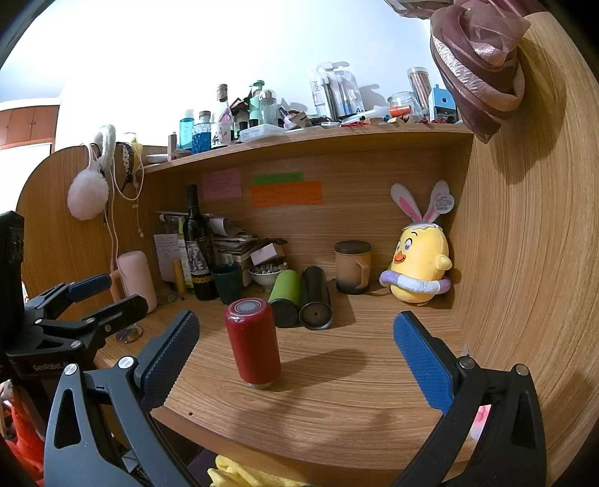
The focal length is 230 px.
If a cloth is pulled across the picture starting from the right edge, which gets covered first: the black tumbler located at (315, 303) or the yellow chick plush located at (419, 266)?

the yellow chick plush

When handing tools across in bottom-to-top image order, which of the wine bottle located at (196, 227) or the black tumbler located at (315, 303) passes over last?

the wine bottle

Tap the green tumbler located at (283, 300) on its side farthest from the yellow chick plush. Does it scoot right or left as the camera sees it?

right

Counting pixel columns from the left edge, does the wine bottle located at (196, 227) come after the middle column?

no

